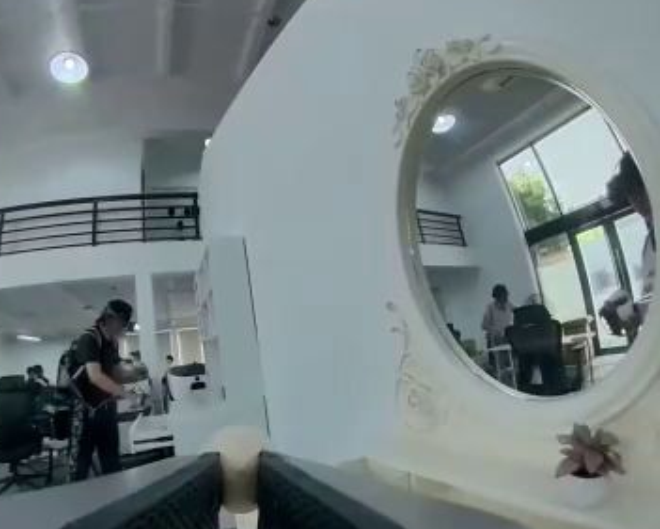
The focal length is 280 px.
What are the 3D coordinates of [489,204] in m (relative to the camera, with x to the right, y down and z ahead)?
(0.310, -0.119, 0.548)

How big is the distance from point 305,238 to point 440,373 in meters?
0.738

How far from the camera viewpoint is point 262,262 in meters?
1.595

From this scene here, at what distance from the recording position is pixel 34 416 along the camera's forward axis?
4.679 ft

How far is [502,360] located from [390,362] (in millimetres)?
294

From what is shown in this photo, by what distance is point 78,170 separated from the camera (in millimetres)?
3318

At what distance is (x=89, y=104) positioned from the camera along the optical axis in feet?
11.846

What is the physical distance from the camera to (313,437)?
106.3cm

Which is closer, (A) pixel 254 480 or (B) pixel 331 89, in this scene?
(A) pixel 254 480

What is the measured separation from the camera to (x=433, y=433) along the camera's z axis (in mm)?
565

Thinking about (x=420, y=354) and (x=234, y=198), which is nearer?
(x=420, y=354)

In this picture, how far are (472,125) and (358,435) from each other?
0.866 meters

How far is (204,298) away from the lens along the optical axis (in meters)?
2.137

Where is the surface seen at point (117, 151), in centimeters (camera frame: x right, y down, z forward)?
(-340.1, -207.3, 378.5)

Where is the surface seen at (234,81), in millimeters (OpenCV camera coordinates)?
(-1737, -3842, 5220)

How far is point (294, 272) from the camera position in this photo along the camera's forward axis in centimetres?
123.5

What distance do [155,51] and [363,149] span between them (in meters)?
5.603

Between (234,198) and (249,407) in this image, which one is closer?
(249,407)

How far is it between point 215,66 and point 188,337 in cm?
528.1

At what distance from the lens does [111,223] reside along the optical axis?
3332mm

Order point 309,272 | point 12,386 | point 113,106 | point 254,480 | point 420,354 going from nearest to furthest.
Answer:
1. point 254,480
2. point 420,354
3. point 309,272
4. point 12,386
5. point 113,106

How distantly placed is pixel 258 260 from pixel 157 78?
5.318m

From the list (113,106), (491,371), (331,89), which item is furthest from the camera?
(113,106)
